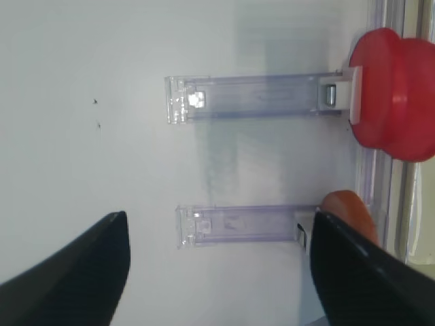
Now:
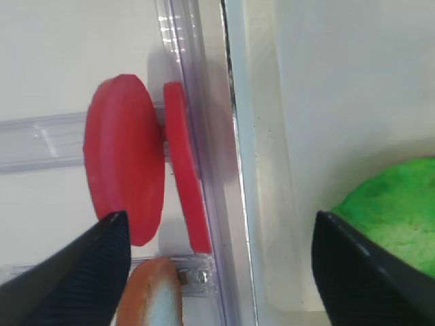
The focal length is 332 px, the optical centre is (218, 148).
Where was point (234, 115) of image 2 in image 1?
hidden
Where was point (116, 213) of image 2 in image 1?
on the gripper
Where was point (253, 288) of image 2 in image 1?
[393, 237]
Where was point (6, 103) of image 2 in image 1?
[238, 64]
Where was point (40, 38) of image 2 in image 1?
[279, 18]
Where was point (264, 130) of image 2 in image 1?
hidden
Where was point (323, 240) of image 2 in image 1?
on the gripper
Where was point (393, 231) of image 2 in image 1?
out of view
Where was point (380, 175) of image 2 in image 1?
out of view
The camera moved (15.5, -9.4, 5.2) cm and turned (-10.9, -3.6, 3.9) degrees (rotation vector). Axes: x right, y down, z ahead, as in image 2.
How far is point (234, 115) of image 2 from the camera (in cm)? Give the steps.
Same point in image 1: hidden, so can't triangulate
Depth ≈ 19.9 cm
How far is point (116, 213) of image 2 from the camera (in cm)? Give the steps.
Same point in image 1: it moves with the camera, so can't triangulate
Depth ≈ 11.3 cm
